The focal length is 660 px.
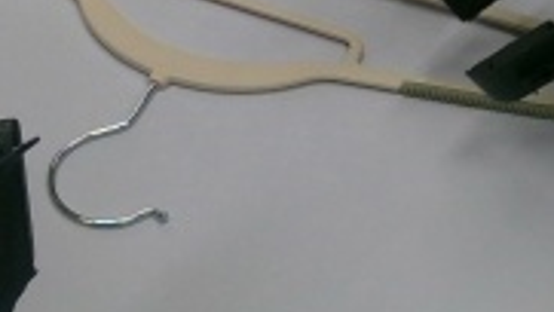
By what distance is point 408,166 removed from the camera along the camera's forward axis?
0.277m

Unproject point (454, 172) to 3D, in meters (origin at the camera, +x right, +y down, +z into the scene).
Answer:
(0.073, 0.007, 0.277)

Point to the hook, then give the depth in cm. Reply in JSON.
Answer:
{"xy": [53, 169], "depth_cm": 25.2}

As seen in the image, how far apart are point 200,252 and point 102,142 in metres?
0.065

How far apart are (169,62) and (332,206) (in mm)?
101

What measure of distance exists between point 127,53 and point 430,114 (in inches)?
5.48

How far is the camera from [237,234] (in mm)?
245

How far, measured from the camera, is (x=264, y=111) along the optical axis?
11.31 inches

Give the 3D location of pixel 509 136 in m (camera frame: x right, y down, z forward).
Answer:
(0.102, -0.009, 0.296)

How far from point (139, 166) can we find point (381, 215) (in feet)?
0.314

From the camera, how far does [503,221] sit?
0.263m

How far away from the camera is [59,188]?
24.8 centimetres

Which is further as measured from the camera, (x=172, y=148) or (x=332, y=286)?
(x=172, y=148)

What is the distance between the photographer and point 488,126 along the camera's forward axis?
0.298m

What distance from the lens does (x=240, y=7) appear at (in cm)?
33.2

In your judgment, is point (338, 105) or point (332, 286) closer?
point (332, 286)

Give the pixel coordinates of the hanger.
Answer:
[215,68]

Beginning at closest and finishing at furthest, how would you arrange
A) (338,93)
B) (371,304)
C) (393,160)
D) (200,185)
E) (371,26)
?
(371,304) → (200,185) → (393,160) → (338,93) → (371,26)

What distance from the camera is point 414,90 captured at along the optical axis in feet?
0.995
